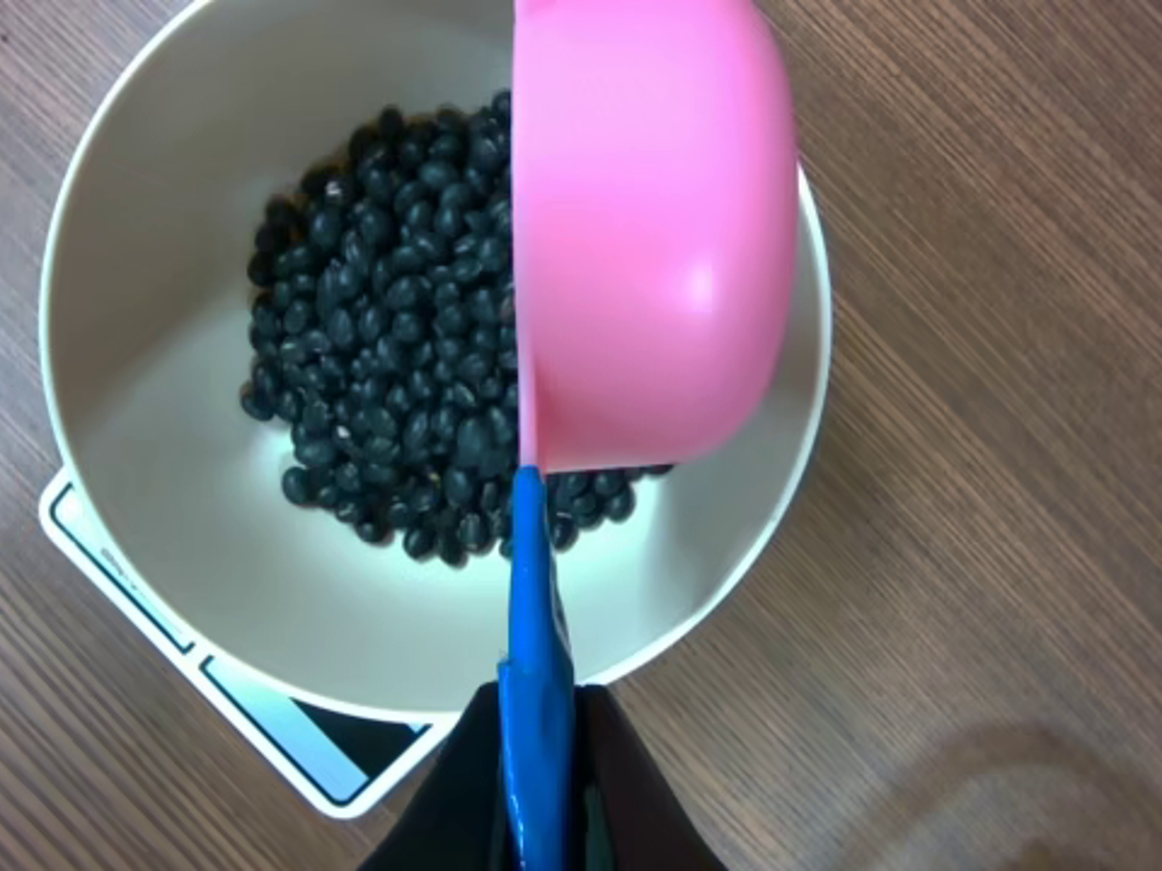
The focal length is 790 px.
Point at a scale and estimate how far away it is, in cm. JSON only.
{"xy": [344, 758], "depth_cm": 25.5}
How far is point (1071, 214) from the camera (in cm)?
25.2
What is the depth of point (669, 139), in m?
0.100
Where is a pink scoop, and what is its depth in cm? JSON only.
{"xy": [657, 156], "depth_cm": 10.0}
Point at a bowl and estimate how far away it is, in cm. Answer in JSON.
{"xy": [371, 630], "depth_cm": 19.5}
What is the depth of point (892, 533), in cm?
25.9
